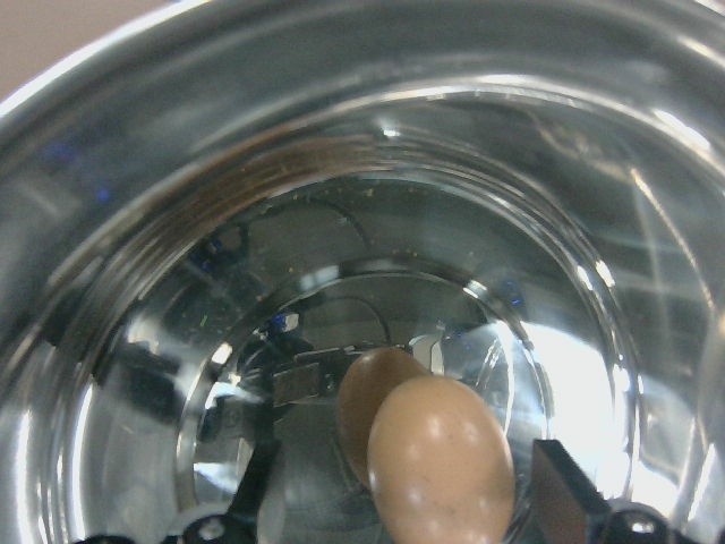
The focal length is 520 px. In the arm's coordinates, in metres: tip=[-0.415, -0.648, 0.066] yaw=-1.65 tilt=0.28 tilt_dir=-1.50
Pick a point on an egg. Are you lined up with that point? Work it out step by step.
Egg: at (438, 453)
Going straight down, the gripper lands at: (406, 462)
Error right in the picture ≈ -0.001 m
Error up in the picture ≈ 0.014 m
Picture right, in the arm's axes = (cos(yaw), sin(yaw)) = (cos(-1.65), sin(-1.65)) = (-0.079, -0.997)
Picture up, in the arm's axes = (-sin(yaw), cos(yaw)) = (0.997, -0.079)
Move = error right × picture right + error up × picture up = -0.001 × (-0.079, -0.997) + 0.014 × (0.997, -0.079) = (0.014, 0.000) m
Goal = tip + move = (-0.415, -0.648) + (0.014, 0.000) = (-0.401, -0.648) m
Length of the move = √(0.014² + 0.000²) = 0.014 m
Lined up (within 0.02 m)? 0.014 < 0.02, so yes
